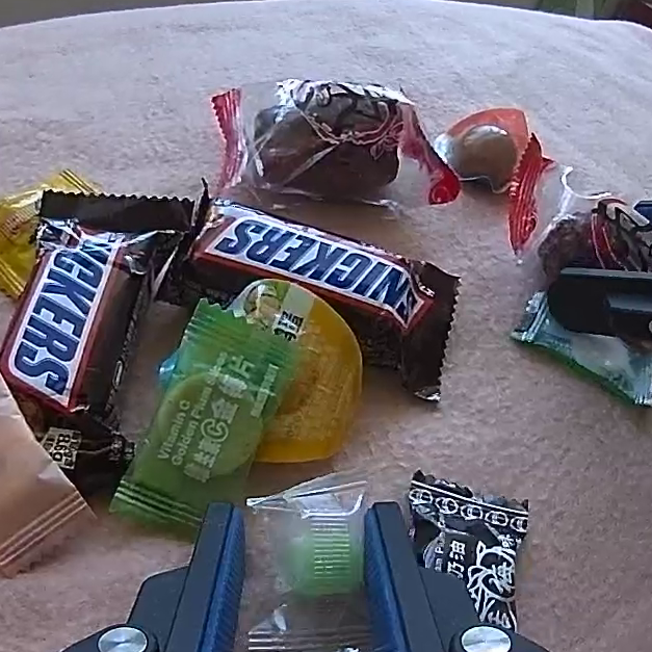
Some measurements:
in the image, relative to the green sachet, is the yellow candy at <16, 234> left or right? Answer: Left.
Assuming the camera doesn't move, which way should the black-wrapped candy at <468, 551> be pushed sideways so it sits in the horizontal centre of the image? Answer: Left.
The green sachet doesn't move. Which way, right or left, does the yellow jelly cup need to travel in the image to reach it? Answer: Left.
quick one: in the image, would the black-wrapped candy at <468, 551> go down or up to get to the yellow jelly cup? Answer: Up.
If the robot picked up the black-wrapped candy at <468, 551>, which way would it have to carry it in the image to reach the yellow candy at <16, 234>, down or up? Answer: Up.
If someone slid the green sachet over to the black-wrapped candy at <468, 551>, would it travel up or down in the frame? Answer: Down.
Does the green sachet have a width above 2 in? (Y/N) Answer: N.
